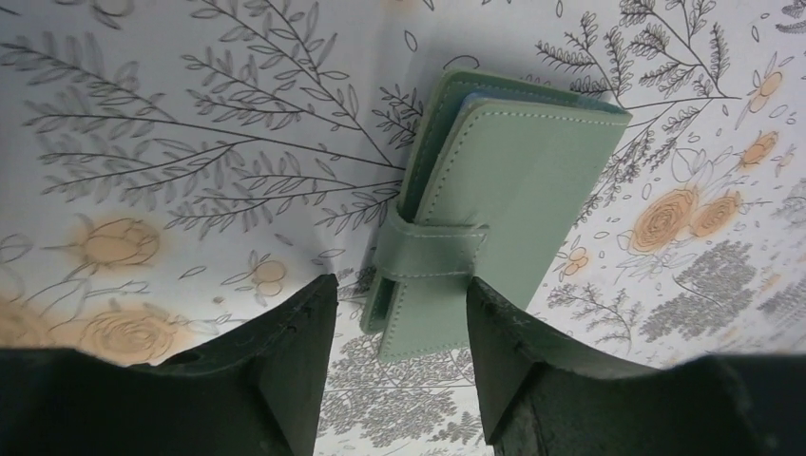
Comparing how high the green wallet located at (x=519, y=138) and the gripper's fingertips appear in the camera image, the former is higher.
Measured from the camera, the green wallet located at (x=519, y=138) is 116 mm away.
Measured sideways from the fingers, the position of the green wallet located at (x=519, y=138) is 35 mm to the right.
